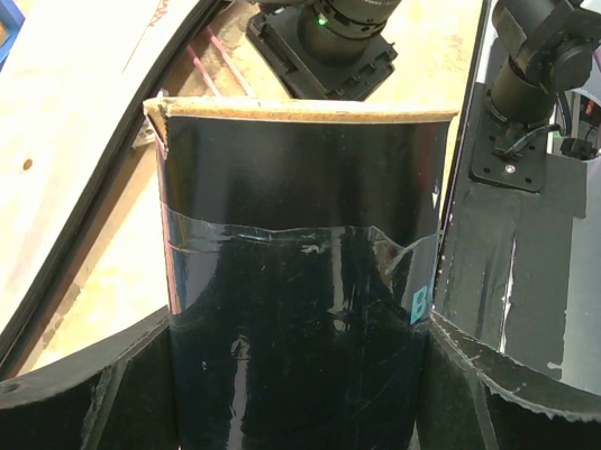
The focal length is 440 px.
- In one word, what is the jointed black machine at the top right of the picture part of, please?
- Robot
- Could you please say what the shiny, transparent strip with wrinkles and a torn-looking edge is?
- Clear tape
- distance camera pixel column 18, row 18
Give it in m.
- around 0.504 m
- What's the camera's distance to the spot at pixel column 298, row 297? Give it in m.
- around 0.084 m
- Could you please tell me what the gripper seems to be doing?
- Holding a dark, taped object
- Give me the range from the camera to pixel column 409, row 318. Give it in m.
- around 0.095 m
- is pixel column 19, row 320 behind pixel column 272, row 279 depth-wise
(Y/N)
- Y
